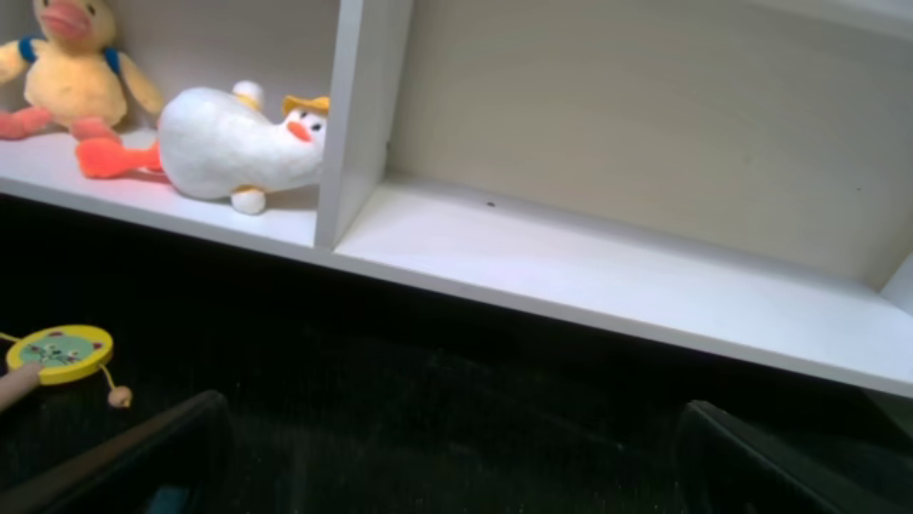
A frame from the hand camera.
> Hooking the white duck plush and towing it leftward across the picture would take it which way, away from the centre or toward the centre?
Away from the centre
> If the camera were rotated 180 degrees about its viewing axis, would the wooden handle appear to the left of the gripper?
No
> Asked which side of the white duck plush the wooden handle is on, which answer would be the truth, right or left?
Left
